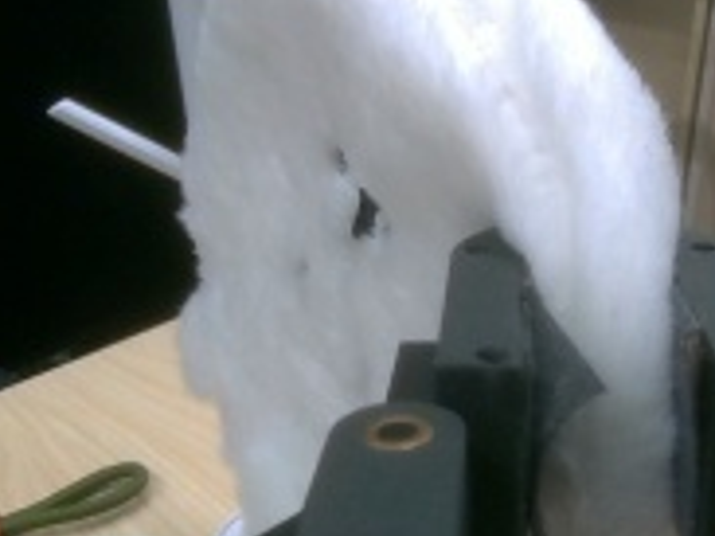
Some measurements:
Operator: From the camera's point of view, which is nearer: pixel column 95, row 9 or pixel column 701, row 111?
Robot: pixel column 95, row 9
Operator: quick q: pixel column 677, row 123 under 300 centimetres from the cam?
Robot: yes
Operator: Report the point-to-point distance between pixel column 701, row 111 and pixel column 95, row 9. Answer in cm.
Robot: ~120 centimetres
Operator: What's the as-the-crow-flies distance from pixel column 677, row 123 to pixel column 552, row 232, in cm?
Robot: ~174 centimetres
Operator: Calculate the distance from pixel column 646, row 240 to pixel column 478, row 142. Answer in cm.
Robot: ~2 centimetres
